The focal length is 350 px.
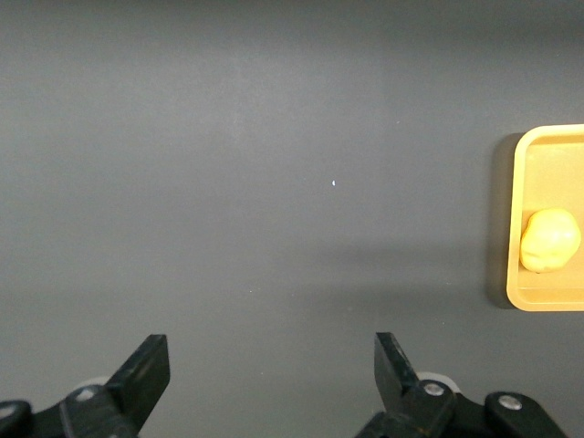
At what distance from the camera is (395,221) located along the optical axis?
0.528m

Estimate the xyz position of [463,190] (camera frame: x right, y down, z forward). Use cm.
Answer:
(24.6, -4.8, 51.4)

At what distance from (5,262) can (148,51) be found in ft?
1.367

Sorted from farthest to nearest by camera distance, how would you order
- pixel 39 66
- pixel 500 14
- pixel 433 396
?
pixel 39 66
pixel 500 14
pixel 433 396

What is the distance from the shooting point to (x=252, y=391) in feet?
1.929

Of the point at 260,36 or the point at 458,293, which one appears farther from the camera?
the point at 458,293

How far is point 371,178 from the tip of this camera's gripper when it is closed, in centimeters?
39.8

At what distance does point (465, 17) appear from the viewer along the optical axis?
478 mm

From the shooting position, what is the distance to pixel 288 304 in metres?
0.559

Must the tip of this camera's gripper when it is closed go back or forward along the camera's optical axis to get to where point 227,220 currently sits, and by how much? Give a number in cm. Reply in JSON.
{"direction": "forward", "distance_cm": 38.0}

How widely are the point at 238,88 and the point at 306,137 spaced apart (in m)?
0.121

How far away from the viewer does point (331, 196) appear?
528 millimetres

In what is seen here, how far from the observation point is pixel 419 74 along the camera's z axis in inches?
19.41

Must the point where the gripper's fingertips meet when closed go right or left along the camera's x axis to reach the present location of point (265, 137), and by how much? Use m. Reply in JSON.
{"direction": "left", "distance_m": 0.033}

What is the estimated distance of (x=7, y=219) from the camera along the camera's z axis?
0.567 m

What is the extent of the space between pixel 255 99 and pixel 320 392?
47.5 cm

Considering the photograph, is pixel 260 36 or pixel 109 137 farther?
pixel 109 137

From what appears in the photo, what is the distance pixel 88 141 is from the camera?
539 millimetres

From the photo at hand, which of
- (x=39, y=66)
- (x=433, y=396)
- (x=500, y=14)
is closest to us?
(x=433, y=396)

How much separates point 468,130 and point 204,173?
0.389 m

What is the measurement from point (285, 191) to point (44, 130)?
0.384 metres

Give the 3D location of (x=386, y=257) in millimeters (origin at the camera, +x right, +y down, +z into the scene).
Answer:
(139, 53, 537)

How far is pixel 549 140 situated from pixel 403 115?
20.2 centimetres

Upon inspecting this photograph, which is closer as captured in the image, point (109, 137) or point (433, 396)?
point (433, 396)

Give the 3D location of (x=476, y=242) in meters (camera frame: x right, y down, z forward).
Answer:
(0.271, 0.029, 0.525)

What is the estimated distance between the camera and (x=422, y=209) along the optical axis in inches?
20.56

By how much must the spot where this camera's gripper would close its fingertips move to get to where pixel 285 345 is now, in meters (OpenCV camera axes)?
(-0.005, 0.136, 0.407)
